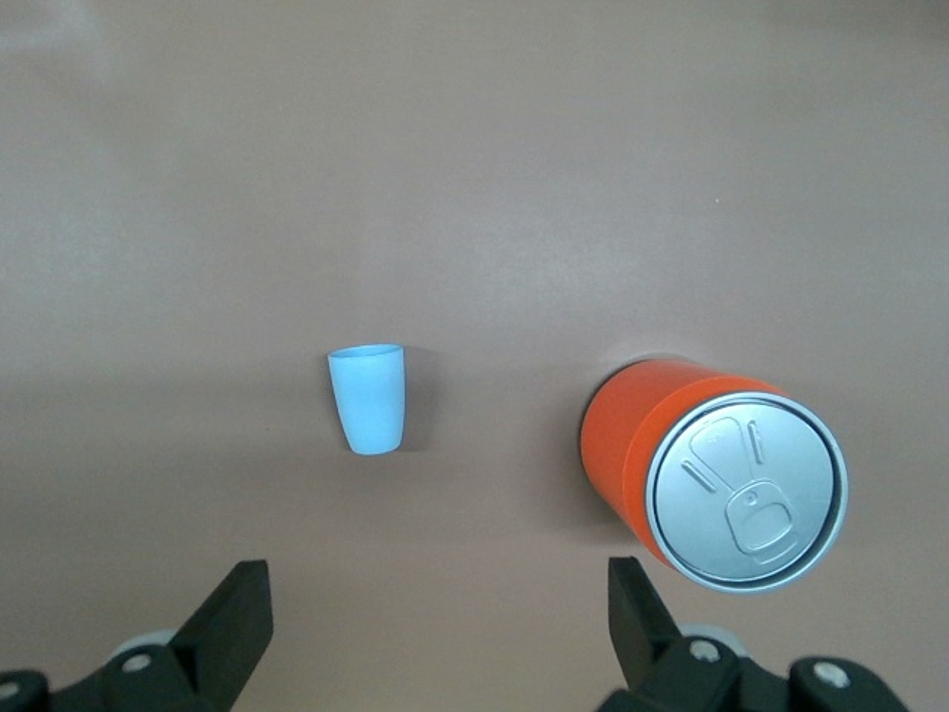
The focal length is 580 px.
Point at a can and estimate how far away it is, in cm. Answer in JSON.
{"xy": [722, 473], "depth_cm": 45.1}
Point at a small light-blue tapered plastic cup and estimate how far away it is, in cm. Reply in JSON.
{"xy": [366, 374], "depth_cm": 57.5}
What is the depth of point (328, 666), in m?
0.668
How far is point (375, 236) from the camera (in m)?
0.622
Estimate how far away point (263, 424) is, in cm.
63.9
